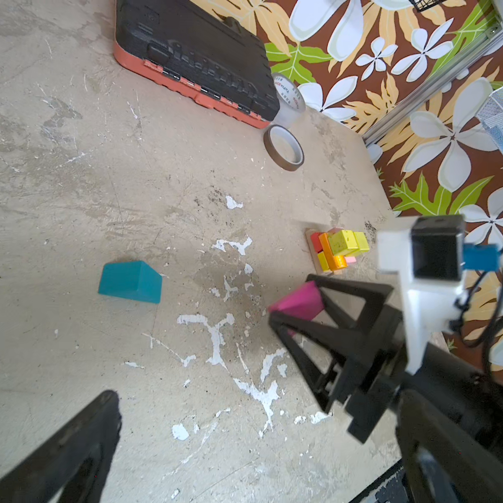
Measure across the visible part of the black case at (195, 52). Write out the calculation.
Actual size ≈ 26.0 cm
Opposite edges: (115, 20), (274, 84)
Size in pixels = √((274 − 115)² + (84 − 20)²) = 171 px
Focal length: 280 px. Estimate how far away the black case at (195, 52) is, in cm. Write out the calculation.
Depth = focal length × actual size / size in pixels = 280 × 26.0 / 171 = 42.6 cm
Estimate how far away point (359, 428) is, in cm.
19.3
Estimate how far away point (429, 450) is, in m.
0.079
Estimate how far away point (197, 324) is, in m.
0.312
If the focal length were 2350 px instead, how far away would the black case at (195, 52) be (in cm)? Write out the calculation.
Depth = focal length × actual size / size in pixels = 2350 × 26.0 / 171 = 357.3 cm
